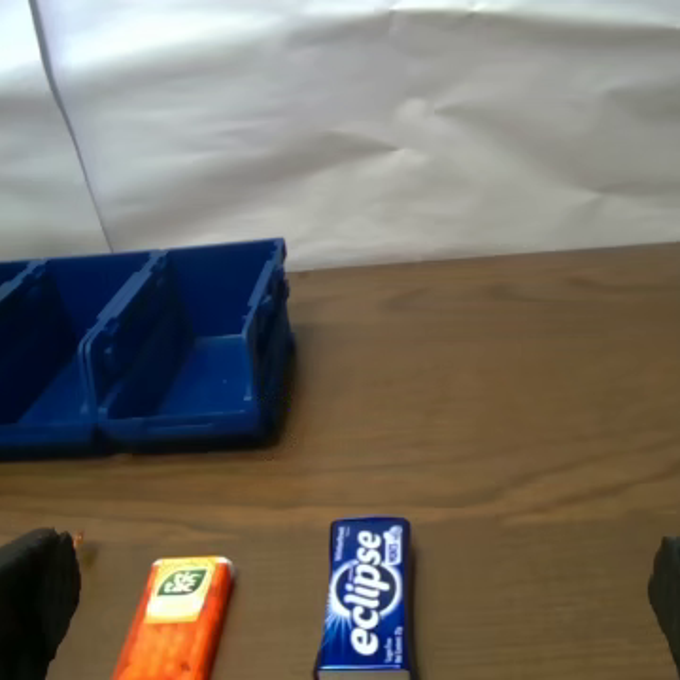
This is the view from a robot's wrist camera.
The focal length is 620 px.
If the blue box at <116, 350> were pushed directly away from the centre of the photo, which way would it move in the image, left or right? left
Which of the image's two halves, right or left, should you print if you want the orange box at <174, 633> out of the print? right
